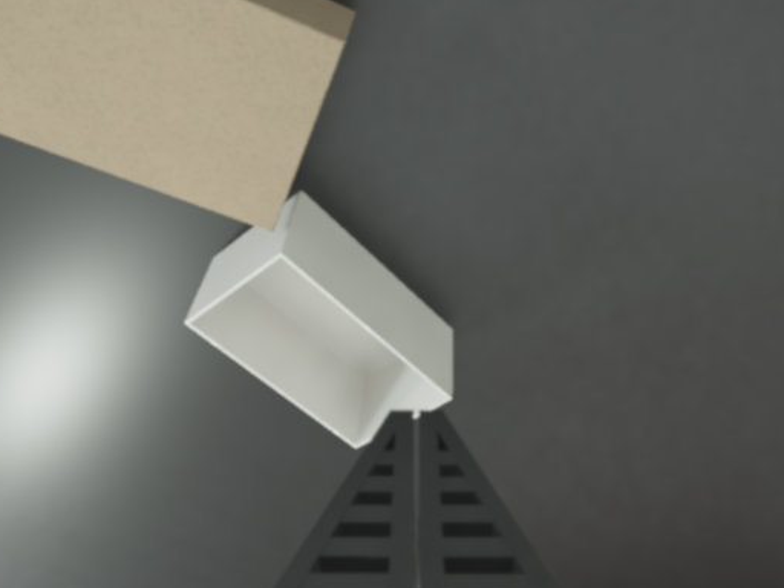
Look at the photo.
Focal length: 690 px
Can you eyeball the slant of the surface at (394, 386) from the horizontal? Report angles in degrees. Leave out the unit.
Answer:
90
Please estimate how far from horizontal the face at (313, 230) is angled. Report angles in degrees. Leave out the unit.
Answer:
90
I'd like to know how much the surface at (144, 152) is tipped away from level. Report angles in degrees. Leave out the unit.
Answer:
0
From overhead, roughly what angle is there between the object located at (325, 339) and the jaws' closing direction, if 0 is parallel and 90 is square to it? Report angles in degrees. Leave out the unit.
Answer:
50
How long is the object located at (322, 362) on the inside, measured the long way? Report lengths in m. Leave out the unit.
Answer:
0.142
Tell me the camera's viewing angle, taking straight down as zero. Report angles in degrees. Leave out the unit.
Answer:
41
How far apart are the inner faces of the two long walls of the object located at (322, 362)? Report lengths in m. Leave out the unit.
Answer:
0.079
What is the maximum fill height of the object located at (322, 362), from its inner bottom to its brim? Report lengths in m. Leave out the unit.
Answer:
0.060
